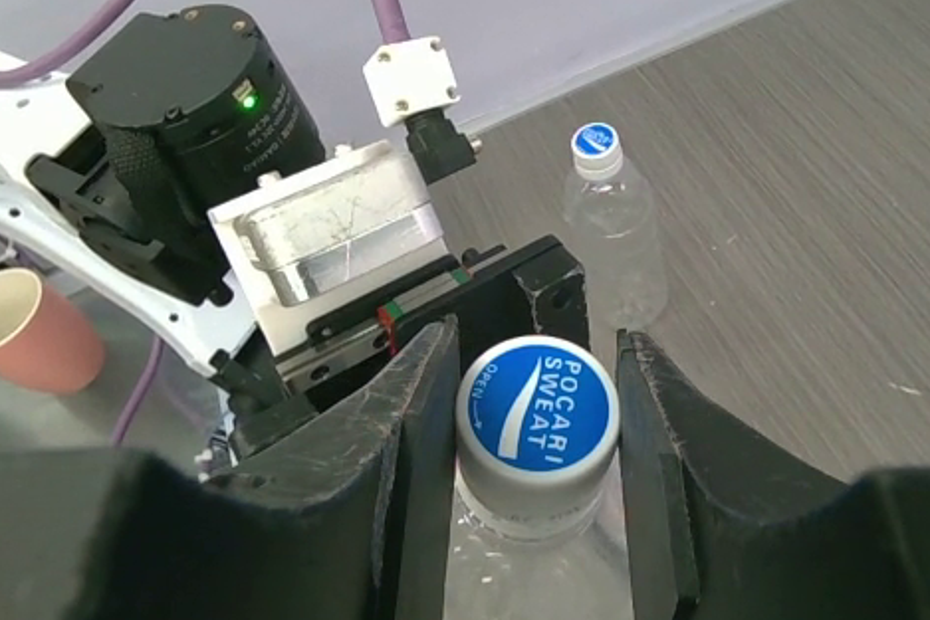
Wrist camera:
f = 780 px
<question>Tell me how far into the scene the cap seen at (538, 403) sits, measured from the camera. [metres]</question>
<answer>0.132 metres</answer>
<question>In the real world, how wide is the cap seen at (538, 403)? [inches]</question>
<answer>1.0 inches</answer>
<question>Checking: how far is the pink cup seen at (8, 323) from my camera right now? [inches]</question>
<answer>25.8 inches</answer>
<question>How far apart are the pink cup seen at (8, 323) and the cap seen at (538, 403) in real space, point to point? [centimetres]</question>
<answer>70.0 centimetres</answer>
